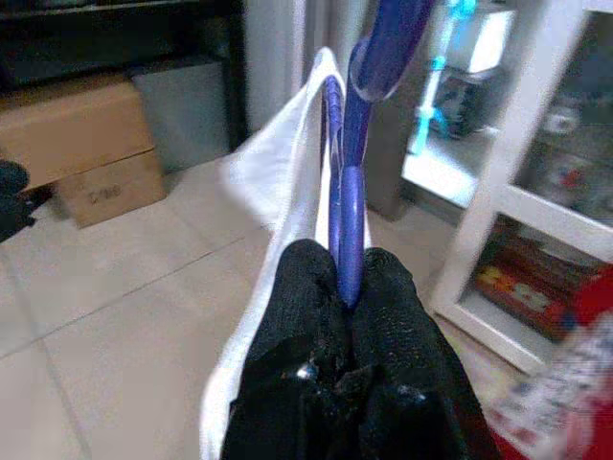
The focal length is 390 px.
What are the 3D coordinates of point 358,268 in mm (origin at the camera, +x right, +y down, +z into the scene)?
(11, 9, 78)

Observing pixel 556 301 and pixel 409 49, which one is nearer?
pixel 409 49

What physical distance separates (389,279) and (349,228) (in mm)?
13

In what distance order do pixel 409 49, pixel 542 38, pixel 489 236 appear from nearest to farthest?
pixel 409 49, pixel 542 38, pixel 489 236

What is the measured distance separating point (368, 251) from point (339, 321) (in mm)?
25

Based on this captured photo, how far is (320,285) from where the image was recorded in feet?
0.239

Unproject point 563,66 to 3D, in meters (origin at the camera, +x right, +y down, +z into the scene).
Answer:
(0.438, -0.271, 0.647)

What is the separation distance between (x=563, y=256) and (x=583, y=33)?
1.486 ft

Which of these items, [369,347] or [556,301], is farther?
[556,301]

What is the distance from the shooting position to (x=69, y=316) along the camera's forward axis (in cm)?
106.4

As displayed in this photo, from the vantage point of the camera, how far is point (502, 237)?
2.951 ft

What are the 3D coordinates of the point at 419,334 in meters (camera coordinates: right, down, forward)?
(0.019, 0.018, 0.064)

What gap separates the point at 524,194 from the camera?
78.4 cm

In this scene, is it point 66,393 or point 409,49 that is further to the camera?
point 66,393

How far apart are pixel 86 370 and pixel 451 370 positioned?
109.3 centimetres

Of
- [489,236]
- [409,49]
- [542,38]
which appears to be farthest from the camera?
[489,236]

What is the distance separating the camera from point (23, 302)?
3.606 ft

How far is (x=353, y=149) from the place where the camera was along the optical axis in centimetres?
8.2

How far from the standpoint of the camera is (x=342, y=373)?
0.062 meters

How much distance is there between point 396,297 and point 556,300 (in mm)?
1066

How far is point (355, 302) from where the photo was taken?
0.076m

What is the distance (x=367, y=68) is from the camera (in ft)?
0.215
